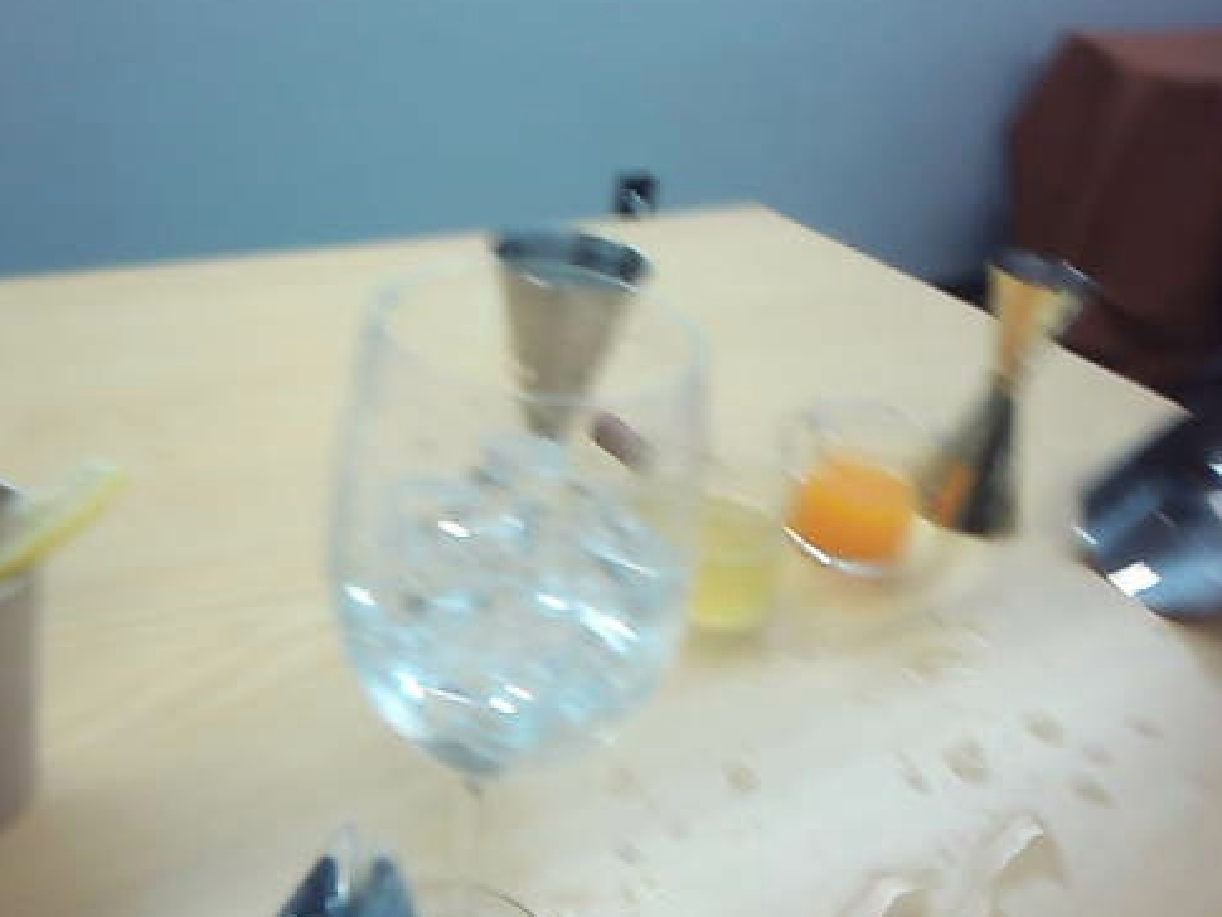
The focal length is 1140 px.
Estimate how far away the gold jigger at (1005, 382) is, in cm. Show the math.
Actual size ≈ 13.3 cm
Opposite edges: (956, 530), (1047, 258)
Size in pixels = √((1047 - 956)² + (530 - 258)²) = 287 px
Depth = focal length · actual size / size in pixels = 1140 · 13.3 / 287 = 52.8 cm
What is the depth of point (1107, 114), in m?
2.654
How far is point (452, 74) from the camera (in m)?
2.013
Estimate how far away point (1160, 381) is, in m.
2.805
